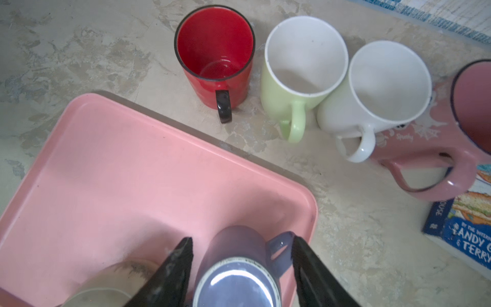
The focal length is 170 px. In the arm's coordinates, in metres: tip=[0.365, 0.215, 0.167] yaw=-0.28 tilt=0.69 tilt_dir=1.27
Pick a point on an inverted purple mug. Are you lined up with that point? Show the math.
Inverted purple mug: pixel (236, 287)
Spot straight below the gripper: (239, 216)
Gap right in the picture ≈ -0.003 m
Gap up in the picture ≈ -0.045 m
Picture right, in the arm's axes = (cos(yaw), sin(yaw)) = (cos(-0.28), sin(-0.28)) = (0.961, -0.276)
Picture up, in the arm's axes = (-sin(yaw), cos(yaw)) = (0.276, 0.961)
Move = gap right × picture right + gap up × picture up = -0.003 × (0.961, -0.276) + (-0.045) × (0.276, 0.961) = (-0.015, -0.042) m
Goal = tip + move = (0.365, 0.215) + (-0.015, -0.042) = (0.350, 0.173) m
Distance to move = √((-0.015)² + (-0.042)²) = 0.045 m
Lined up (within 0.02 m)? 0.045 ≥ 0.02, so no
